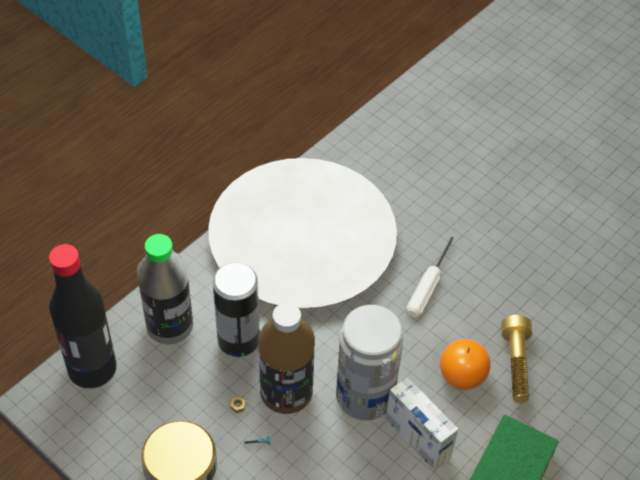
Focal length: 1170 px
Give the depth of the box located at [421, 424] relative to the camera.
1.32 metres
quick check: the bottle located at [80, 322] or the point at [360, 179] closer to cam?
the bottle located at [80, 322]
What depth would a depth sensor at the camera report for the can located at [179, 453]?
1.32 metres
I need to know if the plate located at [304, 231] is closer than 2.4 metres to the camera. Answer yes or no.
yes
What's the camera's distance to the point at [494, 342]?
1.47 metres
Range to the point at [265, 294]?
1.48 metres
